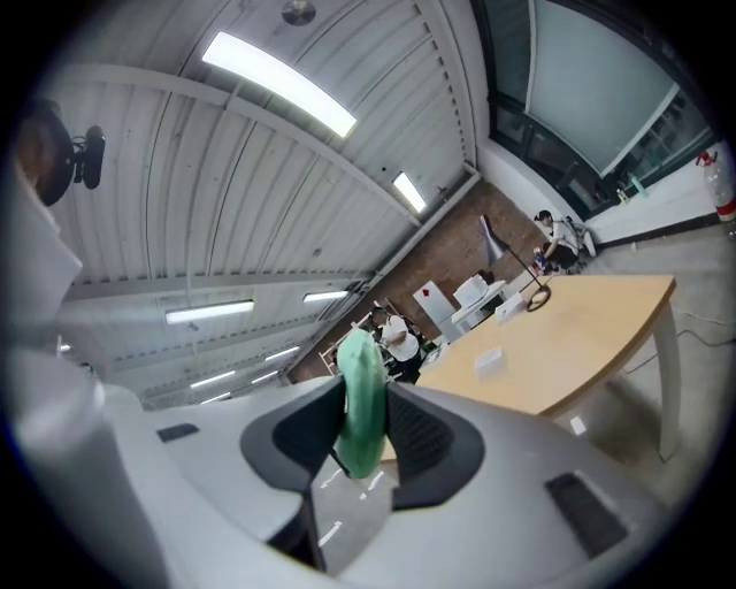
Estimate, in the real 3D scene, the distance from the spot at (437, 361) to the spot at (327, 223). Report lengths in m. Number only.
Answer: 2.34
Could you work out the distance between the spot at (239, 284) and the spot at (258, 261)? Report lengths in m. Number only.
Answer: 0.42
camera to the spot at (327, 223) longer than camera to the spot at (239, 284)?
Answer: yep
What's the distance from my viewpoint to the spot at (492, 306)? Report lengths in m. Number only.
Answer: 2.76
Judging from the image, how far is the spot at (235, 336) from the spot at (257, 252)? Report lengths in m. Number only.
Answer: 2.45
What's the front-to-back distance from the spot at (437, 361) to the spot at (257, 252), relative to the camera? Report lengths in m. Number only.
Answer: 1.10
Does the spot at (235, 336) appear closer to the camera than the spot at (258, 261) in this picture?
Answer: nope
